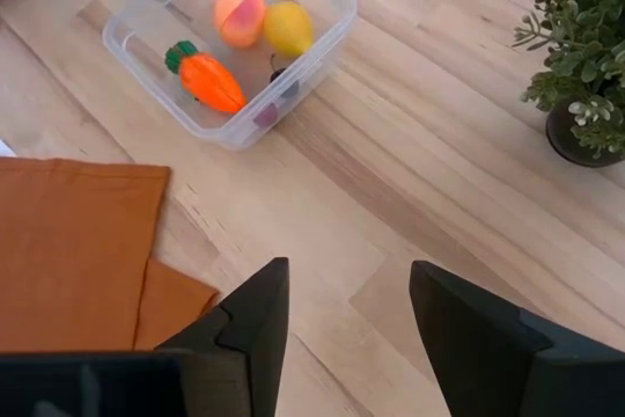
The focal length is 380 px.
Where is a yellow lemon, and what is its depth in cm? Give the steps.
Pixel: (286, 27)
Opposite edges: (264, 28), (313, 28)
Size in the image = 313 - 264 = 49 px
Actual size ≈ 4.5 cm
Depth = focal length * actual size / size in the image = 380 * 4.5 / 49 = 34.9 cm
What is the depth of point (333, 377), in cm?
27.9
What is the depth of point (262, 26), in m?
0.353
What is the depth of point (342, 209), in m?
0.316
